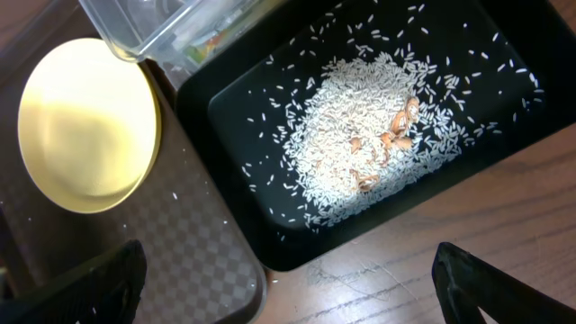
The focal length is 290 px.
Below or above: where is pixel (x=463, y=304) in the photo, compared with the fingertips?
below
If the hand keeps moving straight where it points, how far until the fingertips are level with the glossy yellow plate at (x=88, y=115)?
245 mm
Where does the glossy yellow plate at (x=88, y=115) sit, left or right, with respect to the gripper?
left
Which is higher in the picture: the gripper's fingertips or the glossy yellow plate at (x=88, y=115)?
the glossy yellow plate at (x=88, y=115)
